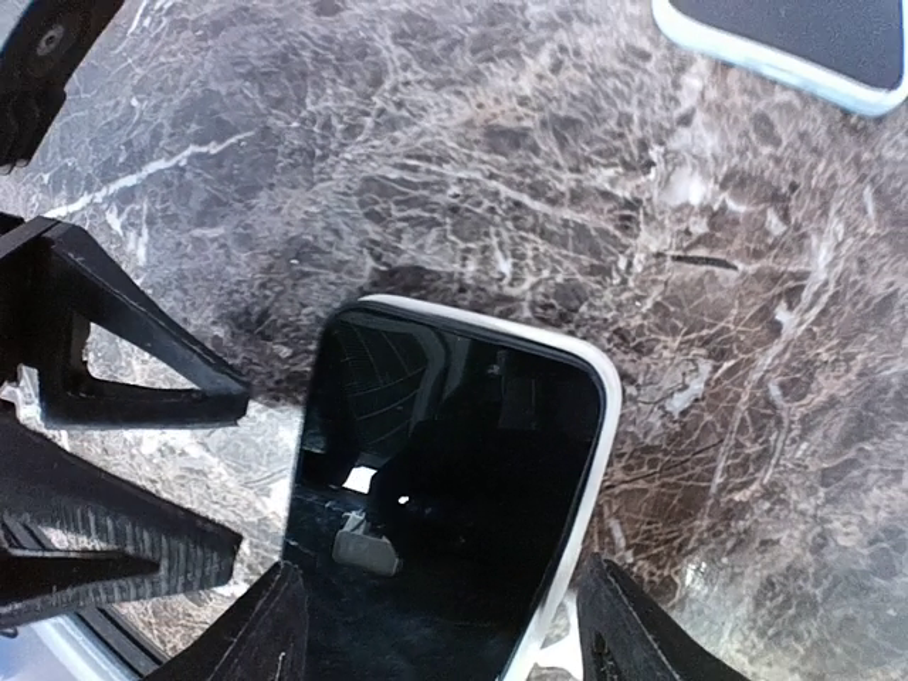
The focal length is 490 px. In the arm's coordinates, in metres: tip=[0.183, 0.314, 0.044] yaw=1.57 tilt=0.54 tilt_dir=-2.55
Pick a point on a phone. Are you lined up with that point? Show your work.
Phone: at (458, 426)
Spot straight below the gripper: (472, 546)
Error right in the picture ≈ -0.003 m
Error up in the picture ≈ 0.031 m
Picture right, in the arm's axes = (cos(yaw), sin(yaw)) = (cos(1.57), sin(1.57)) = (0.001, 1.000)
Picture up, in the arm's axes = (-sin(yaw), cos(yaw)) = (-1.000, 0.001)
Move = error right × picture right + error up × picture up = -0.003 × (0.001, 1.000) + 0.031 × (-1.000, 0.001) = (-0.031, -0.003) m
Target = tip + move = (0.183, 0.314) + (-0.031, -0.003) = (0.152, 0.311) m
Distance to move = √((-0.031)² + (-0.003)²) = 0.031 m
Lined up (within 0.02 m)? 0.031 ≥ 0.02, so no
